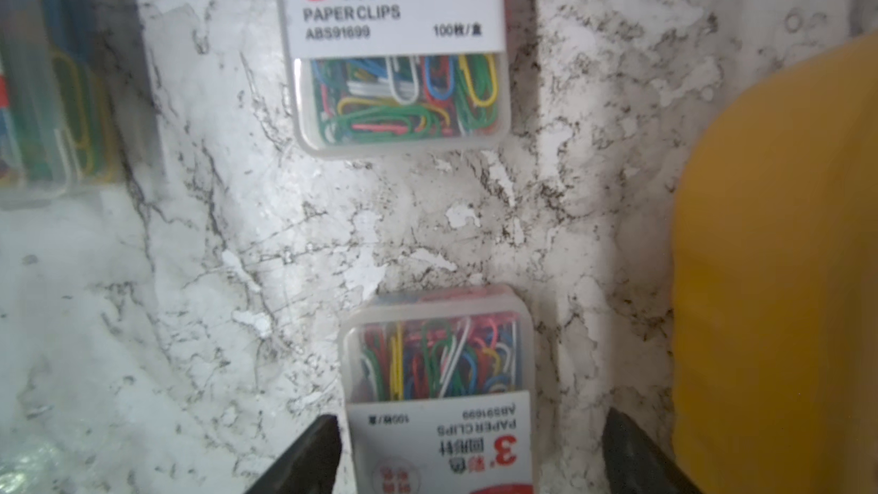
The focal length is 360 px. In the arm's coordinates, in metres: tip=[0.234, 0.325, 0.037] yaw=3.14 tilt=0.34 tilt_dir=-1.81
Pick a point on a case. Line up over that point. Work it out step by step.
Case: pixel (435, 356)
Going straight down, the gripper lands at: (475, 439)
Gap right in the picture ~ -0.010 m
Gap up in the picture ~ 0.022 m
Picture right, in the arm's axes = (cos(yaw), sin(yaw)) = (cos(3.14), sin(3.14)) = (-1.000, 0.002)
Picture up, in the arm's axes = (-sin(yaw), cos(yaw)) = (-0.002, -1.000)
Move = gap right * picture right + gap up * picture up = -0.010 * (-1.000, 0.002) + 0.022 * (-0.002, -1.000) = (0.010, -0.022) m
Goal = tip + move = (0.234, 0.325) + (0.010, -0.022) = (0.244, 0.303) m
Distance to move = sqrt(0.010**2 + (-0.022)**2) = 0.024 m
Lined up before the move (within 0.02 m)? 0.024 >= 0.02, so no
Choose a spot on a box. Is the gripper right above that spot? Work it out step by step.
Box: pixel (777, 257)
Going straight down, the gripper lands at: (475, 439)
Gap right in the picture ~ 0.054 m
Gap up in the picture ~ 0.050 m
Picture right, in the arm's axes = (cos(yaw), sin(yaw)) = (cos(3.14), sin(3.14)) = (-1.000, 0.002)
Picture up, in the arm's axes = (-sin(yaw), cos(yaw)) = (-0.002, -1.000)
Move = gap right * picture right + gap up * picture up = 0.054 * (-1.000, 0.002) + 0.050 * (-0.002, -1.000) = (-0.054, -0.050) m
Goal = tip + move = (0.234, 0.325) + (-0.054, -0.050) = (0.180, 0.275) m
Distance to move = sqrt((-0.054)**2 + (-0.050)**2) = 0.074 m
Lined up (within 0.02 m)? 0.074 >= 0.02, so no
